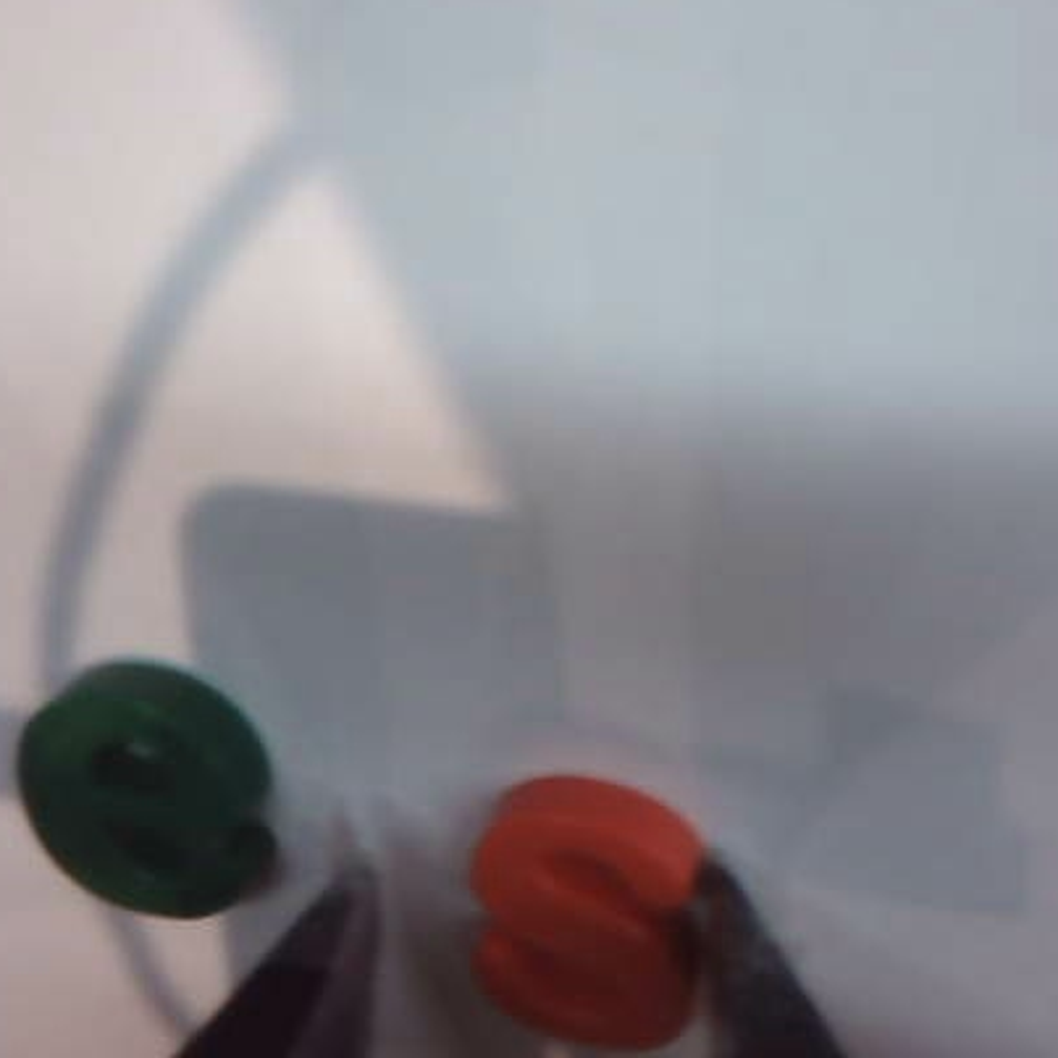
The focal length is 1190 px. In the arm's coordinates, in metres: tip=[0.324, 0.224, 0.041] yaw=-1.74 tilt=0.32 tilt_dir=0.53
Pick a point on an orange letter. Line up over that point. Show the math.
Orange letter: pixel (581, 875)
Going straight down, the gripper lands at: (541, 888)
Error right in the image ≈ 0.003 m
Error up in the image ≈ 0.002 m
Image right, in the arm's axes = (cos(yaw), sin(yaw)) = (cos(-1.74), sin(-1.74)) = (-0.168, -0.986)
Image up, in the arm's axes = (-sin(yaw), cos(yaw)) = (0.986, -0.168)
Move = error right · image right + error up · image up = 0.003 · (-0.168, -0.986) + 0.002 · (0.986, -0.168) = (0.001, -0.003) m
Goal = tip + move = (0.324, 0.224) + (0.001, -0.003) = (0.325, 0.221) m
Distance to move = √(0.001² + (-0.003)²) = 0.003 m
Lined up already (within 0.02 m)? 0.003 < 0.02, so yes
